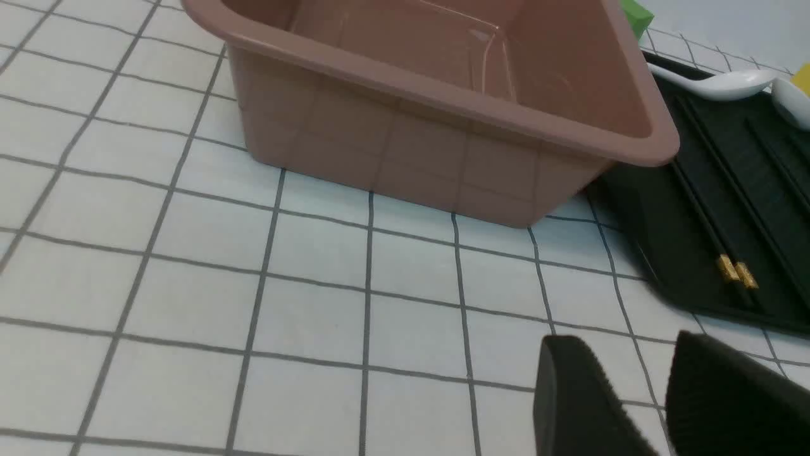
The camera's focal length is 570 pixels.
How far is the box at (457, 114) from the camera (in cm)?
27.5
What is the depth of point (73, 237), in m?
0.24
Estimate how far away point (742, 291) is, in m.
0.34
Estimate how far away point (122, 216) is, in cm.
25.2
